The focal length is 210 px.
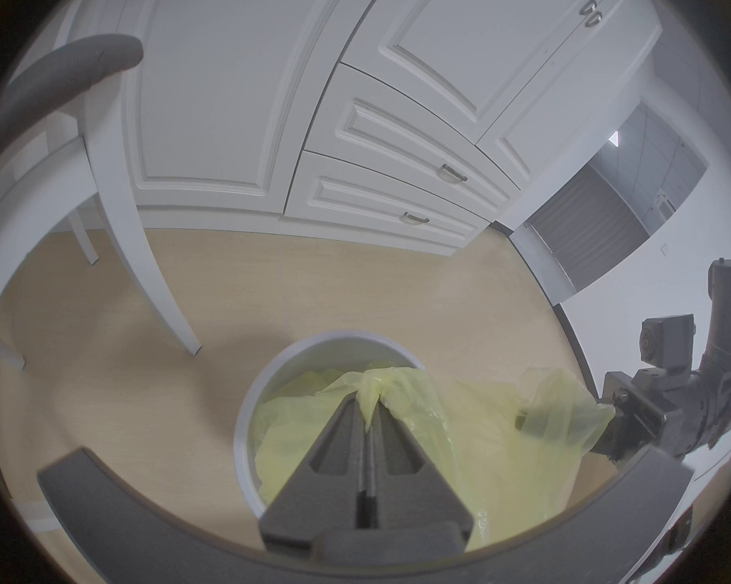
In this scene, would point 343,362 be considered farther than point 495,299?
No

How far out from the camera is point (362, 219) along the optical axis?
0.588 metres

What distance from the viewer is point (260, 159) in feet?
1.140

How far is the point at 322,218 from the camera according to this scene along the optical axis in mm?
541

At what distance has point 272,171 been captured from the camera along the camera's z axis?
0.380 metres

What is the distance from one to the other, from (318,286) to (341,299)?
0.067 meters

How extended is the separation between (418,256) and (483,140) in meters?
0.497

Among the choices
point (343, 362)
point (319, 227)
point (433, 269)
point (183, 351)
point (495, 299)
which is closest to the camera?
point (343, 362)

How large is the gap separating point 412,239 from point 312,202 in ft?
1.379

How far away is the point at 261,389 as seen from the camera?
15.1cm

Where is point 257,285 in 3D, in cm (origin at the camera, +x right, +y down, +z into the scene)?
(-25.3, -1.4, 45.0)

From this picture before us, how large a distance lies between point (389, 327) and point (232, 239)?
1.591ft

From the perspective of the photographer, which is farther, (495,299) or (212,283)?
(495,299)

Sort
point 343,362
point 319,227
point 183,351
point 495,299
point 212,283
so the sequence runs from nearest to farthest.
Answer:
point 343,362
point 183,351
point 212,283
point 319,227
point 495,299

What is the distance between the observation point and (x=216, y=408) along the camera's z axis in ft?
0.930

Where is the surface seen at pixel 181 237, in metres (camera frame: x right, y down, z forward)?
(-0.466, -0.136, 0.403)

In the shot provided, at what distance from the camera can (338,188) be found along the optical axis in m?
0.473

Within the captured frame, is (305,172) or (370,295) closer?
(305,172)

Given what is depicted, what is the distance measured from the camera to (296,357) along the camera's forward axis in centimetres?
18.6

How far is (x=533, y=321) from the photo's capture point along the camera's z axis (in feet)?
3.818

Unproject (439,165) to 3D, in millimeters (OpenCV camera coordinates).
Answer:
(196, -336, 476)

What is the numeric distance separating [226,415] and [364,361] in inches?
10.86

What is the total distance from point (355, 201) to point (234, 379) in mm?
498
